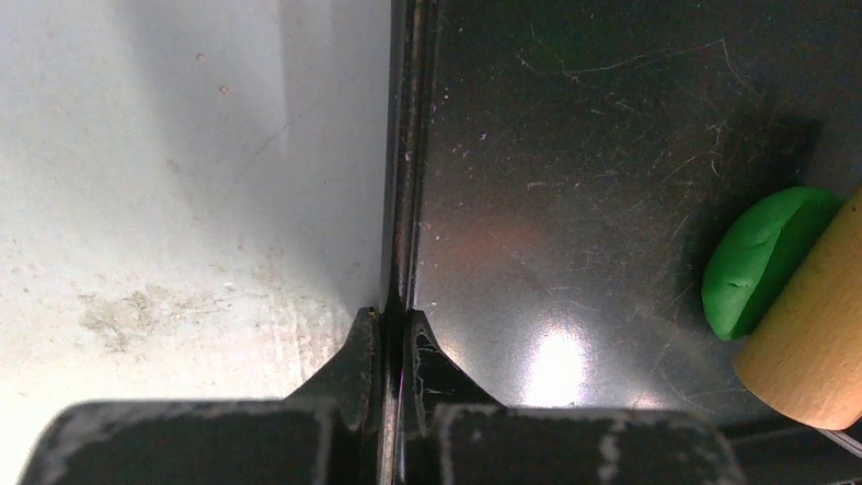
Robot, is the black tray at (590, 131) under 0.17 metres from your finger tips?
Answer:
Yep
What lateral correction lines the TCP up with the dough at (759, 258), in metres?
Answer:
Right by 0.128 metres
how far do I still have to push forward to be even with the dough at (759, 258)
[metres]
Answer:
0.023 metres
